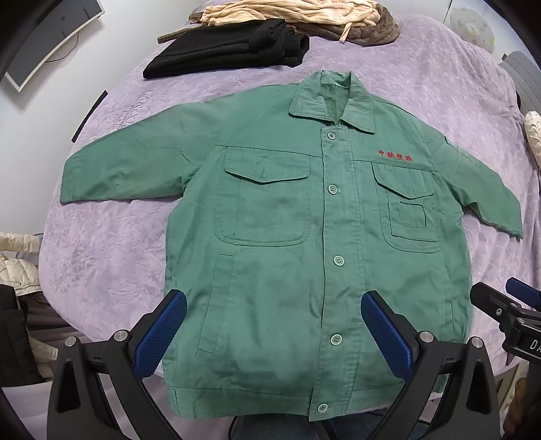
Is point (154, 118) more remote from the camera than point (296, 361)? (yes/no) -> Yes.
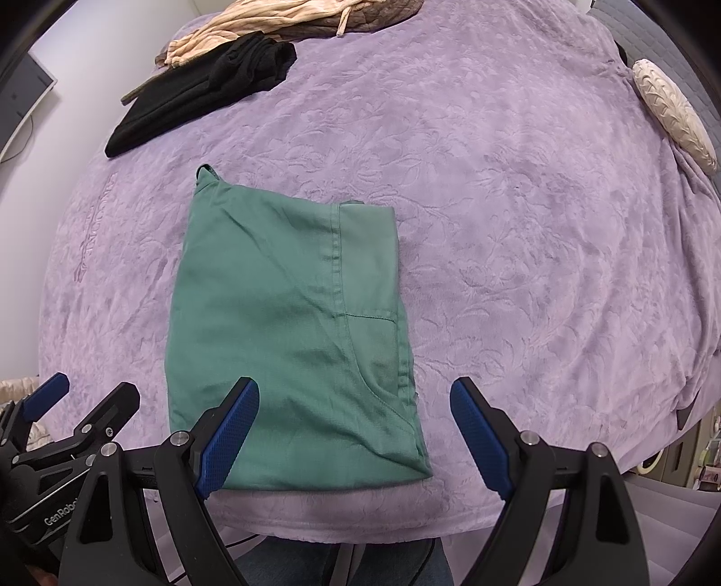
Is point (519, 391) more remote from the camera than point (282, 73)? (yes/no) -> No.
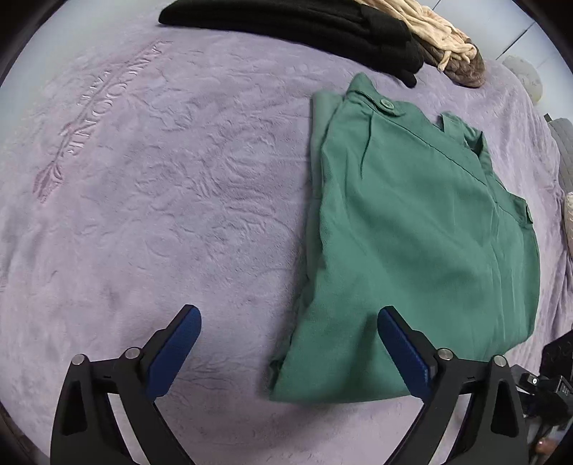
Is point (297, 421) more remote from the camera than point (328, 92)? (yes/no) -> No.
